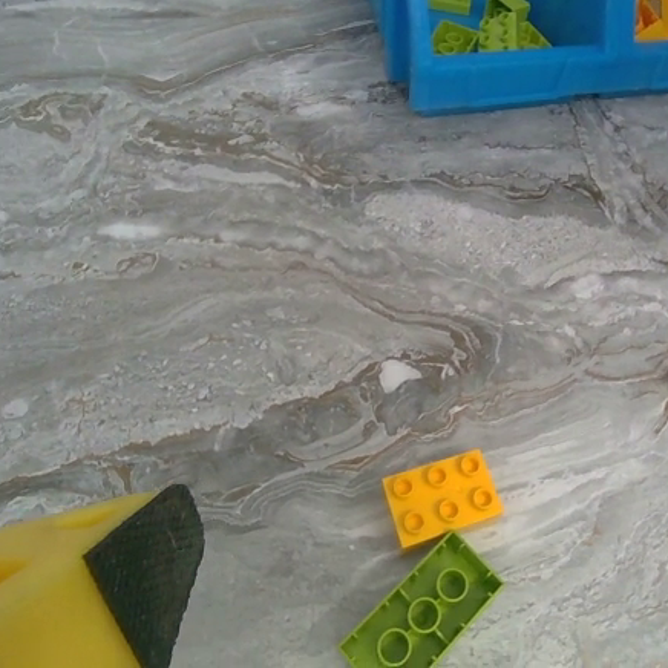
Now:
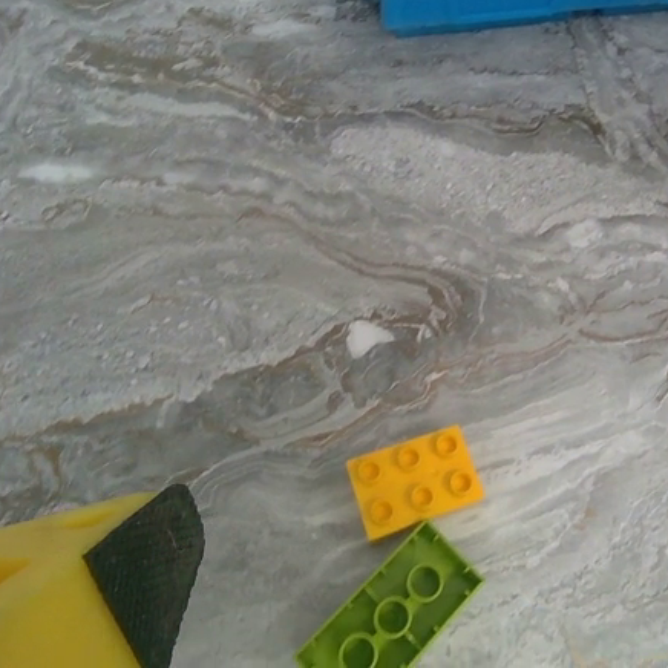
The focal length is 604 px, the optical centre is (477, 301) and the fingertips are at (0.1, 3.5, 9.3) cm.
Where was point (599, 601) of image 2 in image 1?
[607, 610]
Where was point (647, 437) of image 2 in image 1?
[647, 465]
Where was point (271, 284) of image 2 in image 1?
[313, 327]
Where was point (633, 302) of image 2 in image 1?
[632, 346]
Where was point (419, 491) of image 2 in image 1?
[446, 504]
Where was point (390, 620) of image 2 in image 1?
[421, 619]
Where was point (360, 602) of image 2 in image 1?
[395, 602]
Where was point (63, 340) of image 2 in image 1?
[134, 374]
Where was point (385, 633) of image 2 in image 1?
[417, 629]
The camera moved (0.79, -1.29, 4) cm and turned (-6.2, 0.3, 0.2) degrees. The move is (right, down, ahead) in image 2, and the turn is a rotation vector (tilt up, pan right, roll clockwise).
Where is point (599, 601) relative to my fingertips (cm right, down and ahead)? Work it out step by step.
In image 1: (607, 610)
Lens distortion: small
Corrected for the turn = (607, 610) rotated by (6.2, -0.3, -0.2) degrees = (599, 531)
Disparity in y = 531 - 601 = -70 px
Pixels from centre = 531 - 301 = 230 px
Depth = (focal length * move down - pixels from centre * move ahead) / disparity = (604 * (-1.29) - 230 * 4) / (-70) = (-779.16 - 920) / (-70) = -1699.16 / (-70) = 24.3 cm
Right of the camera ~ 5.0 cm
Down from the camera ~ 12.2 cm
From the fingertips = (right, down, depth) - fingertips = (5.0, 12.2, 24.3) - (0.1, 3.5, 9.3) = (4.9, 8.7, 15.0) cm
Would the fingertips close on that exact spot? no
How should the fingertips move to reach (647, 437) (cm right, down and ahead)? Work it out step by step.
In image 1: (647, 465)
Lens distortion: small
Corrected for the turn = (647, 465) rotated by (6.2, -0.3, -0.2) degrees = (640, 396)
Disparity in y = 396 - 437 = -41 px
Pixels from centre = 396 - 301 = 95 px
Depth = (focal length * move down - pixels from centre * move ahead) / disparity = (604 * (-1.29) - 95 * 4) / (-41) = (-779.16 - 380) / (-41) = -1159.16 / (-41) = 28.3 cm
Right of the camera = (x - centre x) * depth / focal length = (647 - 477) * 28.3 / 604 = 8.0 cm
Down from the camera = (y - centre y) * depth / focal length = (437 - 301) * 28.3 / 604 = 6.4 cm
From the fingertips = (right, down, depth) - fingertips = (8.0, 6.4, 28.3) - (0.1, 3.5, 9.3) = (7.9, 2.9, 19.0) cm
Would the fingertips close on that exact spot? no
